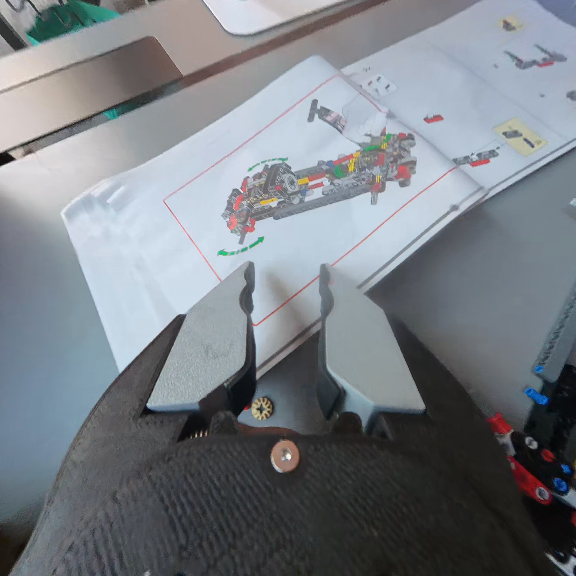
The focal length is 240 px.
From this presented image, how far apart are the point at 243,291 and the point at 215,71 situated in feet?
0.955

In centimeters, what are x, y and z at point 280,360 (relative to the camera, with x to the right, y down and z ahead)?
(-0.5, 4.4, 14.7)

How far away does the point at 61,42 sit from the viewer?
0.952 ft

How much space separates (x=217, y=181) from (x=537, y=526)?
0.274m

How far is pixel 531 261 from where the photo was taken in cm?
17.4

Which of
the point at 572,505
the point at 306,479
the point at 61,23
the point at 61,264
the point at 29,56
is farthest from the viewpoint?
the point at 61,23

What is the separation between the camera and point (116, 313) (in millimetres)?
174

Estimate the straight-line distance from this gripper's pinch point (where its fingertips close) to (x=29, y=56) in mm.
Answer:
417

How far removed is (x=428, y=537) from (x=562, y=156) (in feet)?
0.998

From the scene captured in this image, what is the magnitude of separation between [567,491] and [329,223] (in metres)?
0.177

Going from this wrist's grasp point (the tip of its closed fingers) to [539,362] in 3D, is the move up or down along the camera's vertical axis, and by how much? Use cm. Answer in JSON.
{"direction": "down", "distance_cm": 6.2}

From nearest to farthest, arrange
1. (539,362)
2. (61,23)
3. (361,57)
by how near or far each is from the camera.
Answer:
(539,362) < (361,57) < (61,23)

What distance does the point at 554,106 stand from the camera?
217 millimetres

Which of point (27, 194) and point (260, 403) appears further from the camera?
point (27, 194)

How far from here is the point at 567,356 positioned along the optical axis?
0.474 ft

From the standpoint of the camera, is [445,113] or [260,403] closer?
[260,403]

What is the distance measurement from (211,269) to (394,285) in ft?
0.430

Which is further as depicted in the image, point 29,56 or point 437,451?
point 29,56

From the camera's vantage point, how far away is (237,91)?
24.8 centimetres

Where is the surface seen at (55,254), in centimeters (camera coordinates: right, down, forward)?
(-18.6, -2.7, 19.3)

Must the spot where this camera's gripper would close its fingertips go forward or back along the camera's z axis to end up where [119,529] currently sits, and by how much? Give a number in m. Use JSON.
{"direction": "back", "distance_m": 0.112}

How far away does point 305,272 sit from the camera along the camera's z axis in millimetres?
160

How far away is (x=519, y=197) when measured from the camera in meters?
0.191

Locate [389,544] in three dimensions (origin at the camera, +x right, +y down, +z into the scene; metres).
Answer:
(0.017, 0.042, 0.039)

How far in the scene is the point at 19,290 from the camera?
0.604ft

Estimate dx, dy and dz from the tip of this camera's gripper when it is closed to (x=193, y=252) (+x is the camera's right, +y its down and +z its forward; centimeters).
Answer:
(-6.9, -1.2, 2.6)

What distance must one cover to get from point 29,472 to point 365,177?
285 millimetres
